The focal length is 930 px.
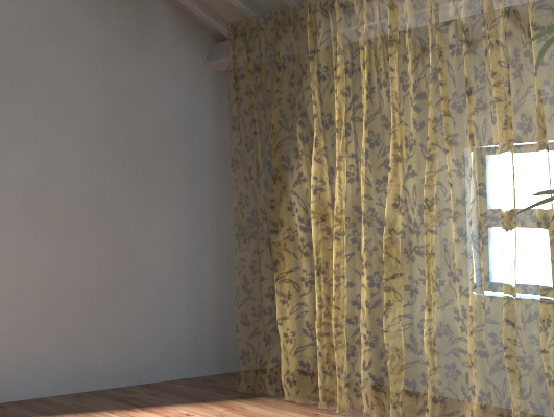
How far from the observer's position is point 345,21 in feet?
50.4

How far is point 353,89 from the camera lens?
15.9 meters

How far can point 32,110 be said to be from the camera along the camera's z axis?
613 centimetres

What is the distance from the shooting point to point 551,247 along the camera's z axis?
18053mm

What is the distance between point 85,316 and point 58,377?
1.45ft

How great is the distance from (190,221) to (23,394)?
1750 millimetres

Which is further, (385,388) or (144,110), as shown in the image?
(385,388)

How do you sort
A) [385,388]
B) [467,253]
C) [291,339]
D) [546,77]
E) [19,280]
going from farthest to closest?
[291,339] → [385,388] → [467,253] → [546,77] → [19,280]

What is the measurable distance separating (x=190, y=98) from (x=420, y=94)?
829 centimetres

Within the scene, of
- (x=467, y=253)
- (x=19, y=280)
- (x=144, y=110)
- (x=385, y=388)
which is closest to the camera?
(x=19, y=280)

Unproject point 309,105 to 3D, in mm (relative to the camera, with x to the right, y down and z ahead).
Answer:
(577, -1855, 16590)

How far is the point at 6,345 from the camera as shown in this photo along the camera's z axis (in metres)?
6.00

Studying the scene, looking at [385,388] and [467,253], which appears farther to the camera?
[385,388]

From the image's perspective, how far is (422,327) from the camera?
47.2 feet

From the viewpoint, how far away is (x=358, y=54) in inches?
616

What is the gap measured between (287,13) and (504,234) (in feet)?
21.8

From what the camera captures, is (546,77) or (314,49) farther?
(314,49)

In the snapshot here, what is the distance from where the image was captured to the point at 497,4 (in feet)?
42.8

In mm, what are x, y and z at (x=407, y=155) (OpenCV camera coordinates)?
(1958, -809, 14092)

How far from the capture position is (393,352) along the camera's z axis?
72.7 feet

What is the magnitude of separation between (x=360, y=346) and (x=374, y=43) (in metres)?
4.79

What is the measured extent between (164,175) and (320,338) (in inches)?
701

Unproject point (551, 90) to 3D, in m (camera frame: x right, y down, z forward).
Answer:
(3.73, -1.62, 12.84)
